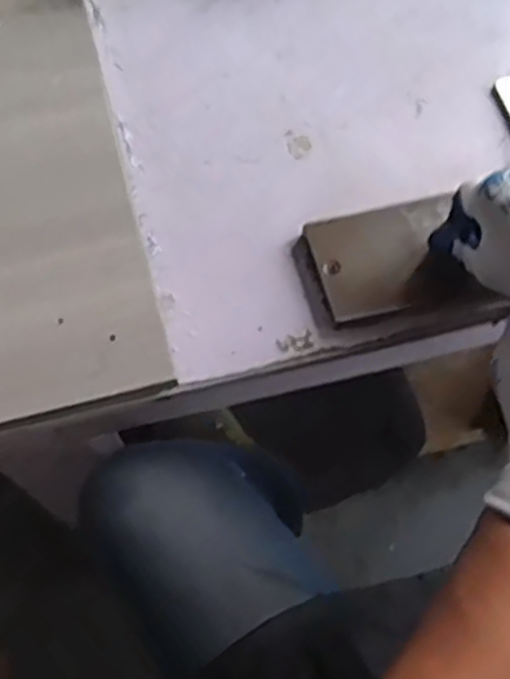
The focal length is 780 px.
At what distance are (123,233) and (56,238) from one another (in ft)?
0.164

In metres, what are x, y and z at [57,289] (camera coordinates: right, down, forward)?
(-0.137, -0.035, 0.531)

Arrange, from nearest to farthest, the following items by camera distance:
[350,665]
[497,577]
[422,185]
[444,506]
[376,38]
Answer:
[497,577]
[350,665]
[422,185]
[376,38]
[444,506]

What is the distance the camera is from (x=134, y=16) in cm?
65.1

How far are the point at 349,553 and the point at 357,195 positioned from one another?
28.42 inches

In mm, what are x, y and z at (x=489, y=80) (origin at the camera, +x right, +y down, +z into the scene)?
(185, -206, 631)

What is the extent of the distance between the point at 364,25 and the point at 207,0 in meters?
0.136

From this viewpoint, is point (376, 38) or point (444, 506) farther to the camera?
point (444, 506)

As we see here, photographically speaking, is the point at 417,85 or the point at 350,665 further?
the point at 417,85

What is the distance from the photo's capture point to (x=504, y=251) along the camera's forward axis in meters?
0.464

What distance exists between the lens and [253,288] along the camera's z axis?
0.556m

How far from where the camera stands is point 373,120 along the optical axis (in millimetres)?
614

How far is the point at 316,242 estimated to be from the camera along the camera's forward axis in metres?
0.553

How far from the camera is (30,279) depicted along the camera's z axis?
53.6 cm

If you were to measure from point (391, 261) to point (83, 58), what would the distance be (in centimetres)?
29.7

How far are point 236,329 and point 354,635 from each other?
0.212 metres

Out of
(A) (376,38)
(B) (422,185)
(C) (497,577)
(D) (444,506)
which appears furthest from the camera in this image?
(D) (444,506)

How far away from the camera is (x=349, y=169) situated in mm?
595

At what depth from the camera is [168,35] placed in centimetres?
64.4

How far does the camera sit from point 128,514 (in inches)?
20.96

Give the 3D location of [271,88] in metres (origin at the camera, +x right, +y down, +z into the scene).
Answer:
(0.013, -0.203, 0.628)

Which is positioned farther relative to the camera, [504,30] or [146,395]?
[504,30]

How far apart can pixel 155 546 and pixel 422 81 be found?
412mm
